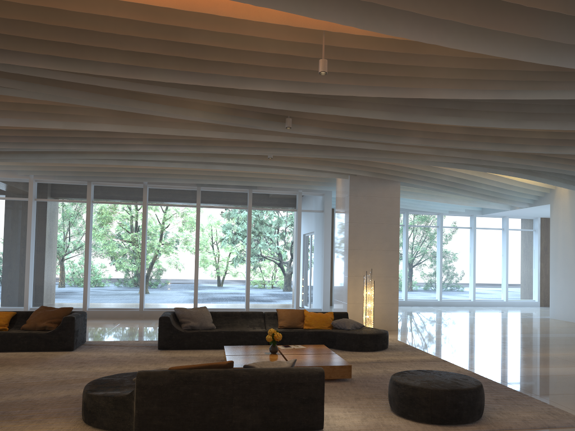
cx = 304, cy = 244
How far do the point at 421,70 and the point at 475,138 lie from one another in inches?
115

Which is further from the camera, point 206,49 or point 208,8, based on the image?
point 206,49

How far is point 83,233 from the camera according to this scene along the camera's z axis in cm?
1293

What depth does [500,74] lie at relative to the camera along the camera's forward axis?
5607mm

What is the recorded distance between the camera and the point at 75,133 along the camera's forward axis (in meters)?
8.72

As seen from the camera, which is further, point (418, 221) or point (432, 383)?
point (418, 221)

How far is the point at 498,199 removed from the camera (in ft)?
49.5

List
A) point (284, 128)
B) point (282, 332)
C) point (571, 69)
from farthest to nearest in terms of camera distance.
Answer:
1. point (282, 332)
2. point (284, 128)
3. point (571, 69)

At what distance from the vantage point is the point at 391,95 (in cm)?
578

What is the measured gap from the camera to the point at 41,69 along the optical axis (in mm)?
5371

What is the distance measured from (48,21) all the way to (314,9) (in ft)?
8.54

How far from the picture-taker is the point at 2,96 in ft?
23.2

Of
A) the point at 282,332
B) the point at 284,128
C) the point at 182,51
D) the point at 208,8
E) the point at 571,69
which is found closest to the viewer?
the point at 208,8

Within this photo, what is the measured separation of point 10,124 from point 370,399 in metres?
6.52

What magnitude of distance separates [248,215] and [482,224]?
33.6 feet

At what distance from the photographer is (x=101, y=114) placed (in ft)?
24.3

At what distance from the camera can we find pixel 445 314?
15.7 meters

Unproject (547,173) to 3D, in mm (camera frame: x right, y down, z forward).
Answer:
(5519, -1616, 11310)

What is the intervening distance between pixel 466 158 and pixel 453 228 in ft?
33.1

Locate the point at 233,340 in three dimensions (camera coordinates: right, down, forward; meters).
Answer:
(-1.24, 1.67, 8.64)

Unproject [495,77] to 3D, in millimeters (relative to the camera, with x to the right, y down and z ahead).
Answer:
(2148, -1882, 5607)

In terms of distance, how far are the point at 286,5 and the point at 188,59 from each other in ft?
6.08
